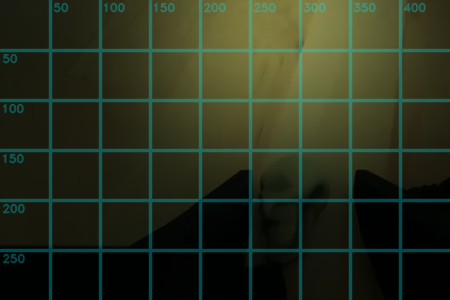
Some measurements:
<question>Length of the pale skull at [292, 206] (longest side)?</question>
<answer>3.3 cm.</answer>
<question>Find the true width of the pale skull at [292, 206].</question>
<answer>2.0 cm.</answer>
